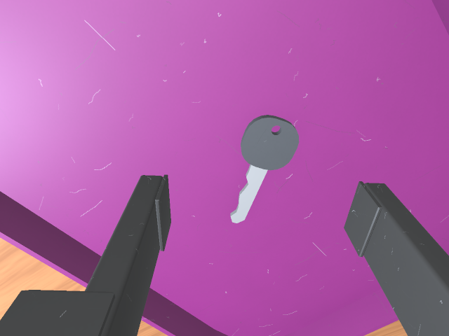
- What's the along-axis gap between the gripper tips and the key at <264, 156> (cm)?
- Still 2.1 cm.
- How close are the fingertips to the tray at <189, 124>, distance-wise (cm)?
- 4.2 cm, roughly.
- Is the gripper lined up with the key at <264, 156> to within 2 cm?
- yes
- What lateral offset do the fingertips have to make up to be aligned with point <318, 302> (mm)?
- Should be 42 mm to the right.
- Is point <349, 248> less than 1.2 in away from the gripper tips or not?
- no
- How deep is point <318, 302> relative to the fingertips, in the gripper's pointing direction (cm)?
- Something like 2.2 cm.
